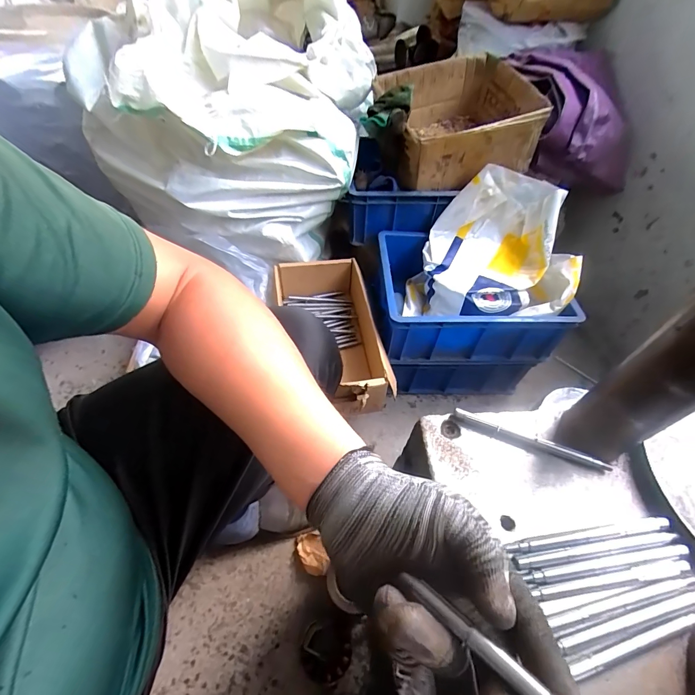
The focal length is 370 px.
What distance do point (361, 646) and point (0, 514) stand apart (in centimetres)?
62.1

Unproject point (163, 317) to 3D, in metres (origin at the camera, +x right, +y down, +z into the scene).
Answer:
(-0.165, -0.027, 0.332)

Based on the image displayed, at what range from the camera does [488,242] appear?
87.1cm

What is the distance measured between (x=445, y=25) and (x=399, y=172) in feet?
2.569

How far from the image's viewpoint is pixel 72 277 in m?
0.254

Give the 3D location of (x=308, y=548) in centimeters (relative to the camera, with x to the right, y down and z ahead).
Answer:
(-7.4, 38.4, 70.6)

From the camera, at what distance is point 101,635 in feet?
0.886

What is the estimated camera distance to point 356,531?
232 mm

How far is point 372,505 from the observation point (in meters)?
0.230

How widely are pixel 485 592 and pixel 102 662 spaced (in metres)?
0.278

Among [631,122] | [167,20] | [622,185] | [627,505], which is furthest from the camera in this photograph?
[622,185]

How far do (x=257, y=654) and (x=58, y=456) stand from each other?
1.900 ft

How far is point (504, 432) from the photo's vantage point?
40.3 centimetres

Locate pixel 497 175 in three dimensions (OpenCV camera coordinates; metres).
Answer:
(0.316, -0.363, 0.778)

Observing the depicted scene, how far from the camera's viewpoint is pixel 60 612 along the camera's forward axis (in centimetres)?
25.0

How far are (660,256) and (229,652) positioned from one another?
1256mm

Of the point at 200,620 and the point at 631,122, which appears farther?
the point at 631,122

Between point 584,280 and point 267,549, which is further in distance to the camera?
point 584,280

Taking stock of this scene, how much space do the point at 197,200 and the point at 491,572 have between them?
2.612ft

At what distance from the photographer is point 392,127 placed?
0.767 metres

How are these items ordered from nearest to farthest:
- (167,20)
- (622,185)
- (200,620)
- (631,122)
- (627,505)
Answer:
(627,505) → (200,620) → (167,20) → (631,122) → (622,185)

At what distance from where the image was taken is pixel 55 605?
0.249m
